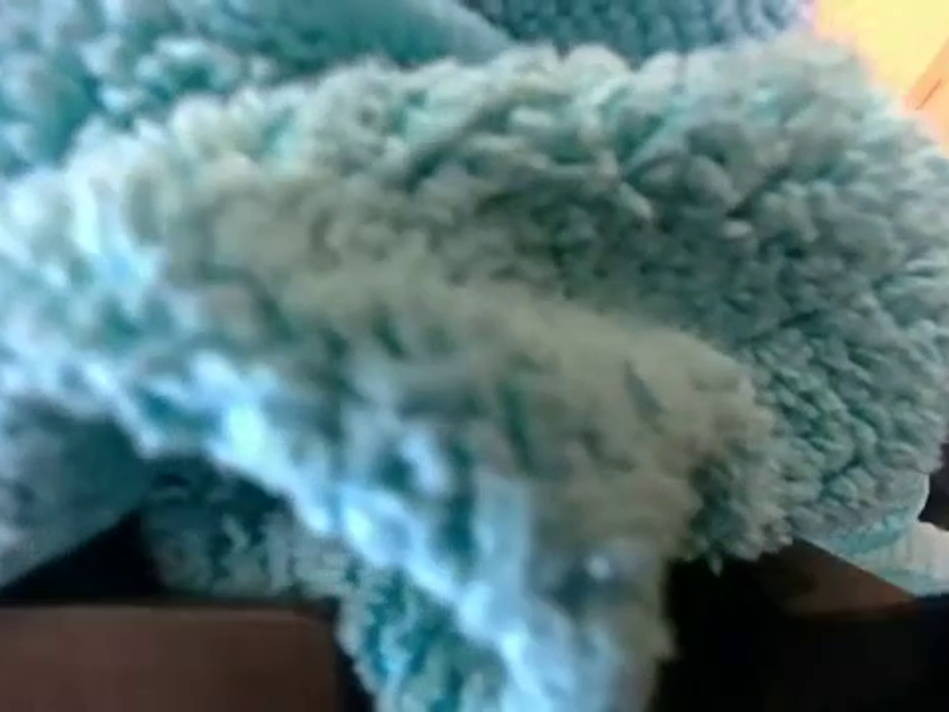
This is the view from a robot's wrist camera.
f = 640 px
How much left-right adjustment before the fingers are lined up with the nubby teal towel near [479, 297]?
left by 0.012m
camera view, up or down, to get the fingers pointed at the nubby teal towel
up
